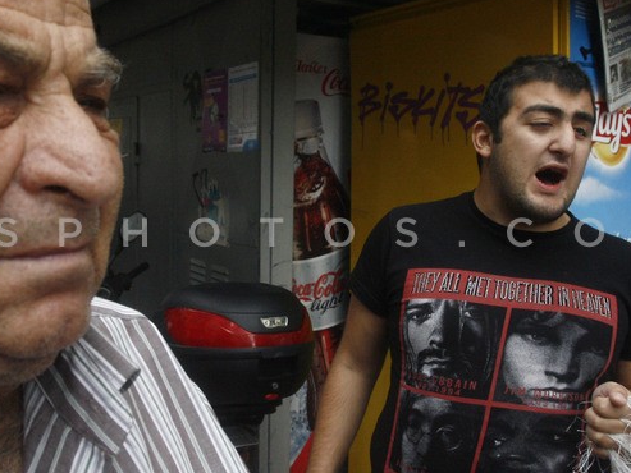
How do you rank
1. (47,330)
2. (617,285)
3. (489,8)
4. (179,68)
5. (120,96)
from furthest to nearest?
(120,96), (179,68), (489,8), (617,285), (47,330)

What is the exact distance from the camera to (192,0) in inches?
163

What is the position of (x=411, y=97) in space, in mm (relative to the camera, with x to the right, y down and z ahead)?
(449, -656, 3681)

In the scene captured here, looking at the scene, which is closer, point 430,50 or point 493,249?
point 493,249

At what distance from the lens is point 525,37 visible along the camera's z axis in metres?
3.26

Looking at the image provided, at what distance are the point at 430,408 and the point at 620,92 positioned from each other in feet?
6.27

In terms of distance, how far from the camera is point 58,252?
38.3 inches

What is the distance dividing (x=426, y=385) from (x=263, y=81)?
1.89 meters

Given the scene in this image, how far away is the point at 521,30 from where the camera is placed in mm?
3267

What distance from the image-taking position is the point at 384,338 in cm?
247

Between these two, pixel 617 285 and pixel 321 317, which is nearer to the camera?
pixel 617 285

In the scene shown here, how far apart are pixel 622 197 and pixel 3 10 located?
10.2 ft

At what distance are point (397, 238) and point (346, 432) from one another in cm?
62

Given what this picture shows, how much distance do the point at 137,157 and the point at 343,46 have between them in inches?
67.9

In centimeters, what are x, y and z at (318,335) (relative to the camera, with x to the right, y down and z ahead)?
(1, 50, 391)

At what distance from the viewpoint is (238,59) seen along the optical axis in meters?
3.79

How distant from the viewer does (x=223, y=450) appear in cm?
136

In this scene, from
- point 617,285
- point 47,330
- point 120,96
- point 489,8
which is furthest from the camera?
point 120,96

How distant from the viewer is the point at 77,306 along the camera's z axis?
3.31ft

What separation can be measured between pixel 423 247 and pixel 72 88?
1.42 meters

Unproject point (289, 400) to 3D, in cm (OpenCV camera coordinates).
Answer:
(-13, 81, 381)

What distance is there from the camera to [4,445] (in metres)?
1.15

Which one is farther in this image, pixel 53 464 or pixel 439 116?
pixel 439 116
